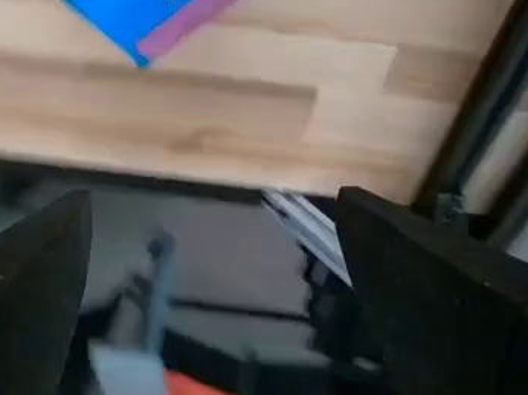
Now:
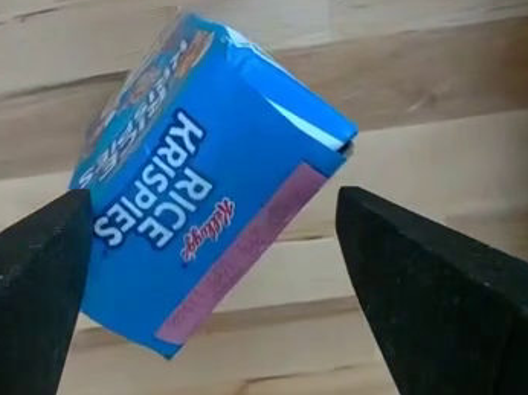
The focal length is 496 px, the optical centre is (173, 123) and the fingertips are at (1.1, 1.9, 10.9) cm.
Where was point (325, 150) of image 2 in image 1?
out of view
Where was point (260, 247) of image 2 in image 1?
[221, 4]
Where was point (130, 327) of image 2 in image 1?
[117, 33]
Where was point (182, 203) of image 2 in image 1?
out of view
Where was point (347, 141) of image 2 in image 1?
out of view
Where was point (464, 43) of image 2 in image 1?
out of view
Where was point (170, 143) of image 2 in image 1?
out of view
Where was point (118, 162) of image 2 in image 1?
out of view
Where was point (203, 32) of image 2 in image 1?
out of view
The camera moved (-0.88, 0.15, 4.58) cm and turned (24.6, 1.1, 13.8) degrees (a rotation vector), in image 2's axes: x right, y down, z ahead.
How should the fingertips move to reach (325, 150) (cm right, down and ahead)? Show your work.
Same point in image 1: out of view, so can't triangulate
Depth by eye ~ 10.6 cm
Right of the camera = (x - centre x) * depth / focal length = (325 - 173) * 10.6 / 496 = 3.2 cm
Down from the camera = (y - centre y) * depth / focal length = (150 - 123) * 10.6 / 496 = 0.6 cm
Offset = (right, down, depth) - fingertips = (3.2, 0.6, 10.6) - (1.1, 1.9, 10.9) = (2.1, -1.3, -0.3) cm
Between the fingers? maybe
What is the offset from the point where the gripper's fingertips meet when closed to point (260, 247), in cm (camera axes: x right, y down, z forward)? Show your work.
Same point in image 1: (221, 4)
Lens distortion: small
Without the rotation = (221, 4) rotated by (-24.6, -1.1, -13.8) degrees = (207, 212)
Disparity in x = 207 - 260 = -53 px
Pixels from centre = 207 - 173 = 34 px
Depth = (focal length * move right - pixels from centre * move ahead) / disparity = (496 * (-0.88) - 34 * 4.58) / (-53) = (-436.48 - 155.72) / (-53) = -592.2 / (-53) = 11.2 cm
Right of the camera = (x - centre x) * depth / focal length = (260 - 173) * 11.2 / 496 = 2.0 cm
Down from the camera = (y - centre y) * depth / focal length = (247 - 123) * 11.2 / 496 = 2.8 cm
Offset = (right, down, depth) - fingertips = (2.0, 2.8, 11.2) - (1.1, 1.9, 10.9) = (0.9, 0.9, 0.3) cm
Between the fingers? maybe
